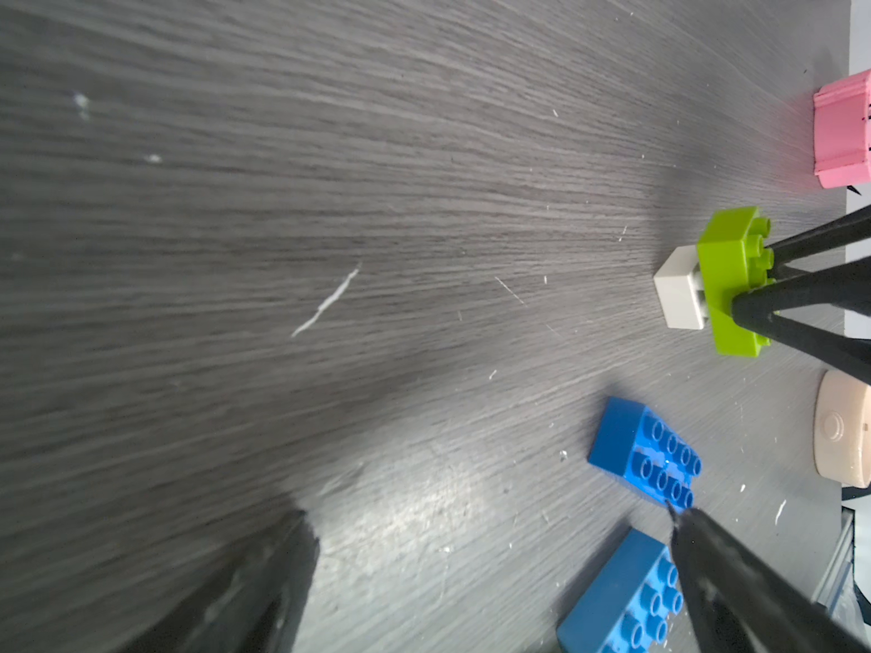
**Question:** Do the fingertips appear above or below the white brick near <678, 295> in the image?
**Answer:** below

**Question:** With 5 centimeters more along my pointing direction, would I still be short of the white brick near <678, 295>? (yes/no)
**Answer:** yes

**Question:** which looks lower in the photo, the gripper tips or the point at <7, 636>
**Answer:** the point at <7, 636>

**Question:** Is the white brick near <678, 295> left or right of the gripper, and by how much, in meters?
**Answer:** right: 0.099

